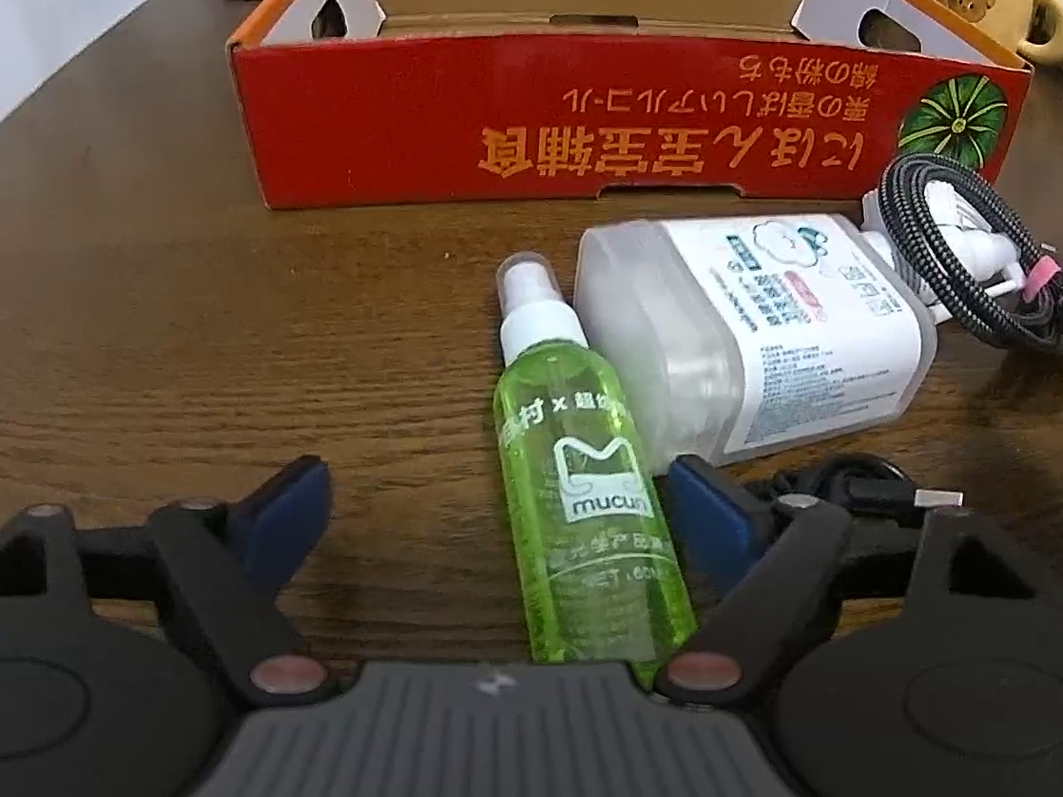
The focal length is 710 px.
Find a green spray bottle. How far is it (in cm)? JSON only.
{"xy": [606, 595], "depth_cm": 11.9}
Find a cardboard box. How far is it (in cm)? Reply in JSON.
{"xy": [479, 63], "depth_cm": 23.1}
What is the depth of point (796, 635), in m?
0.065
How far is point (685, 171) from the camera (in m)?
0.263
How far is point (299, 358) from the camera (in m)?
0.208
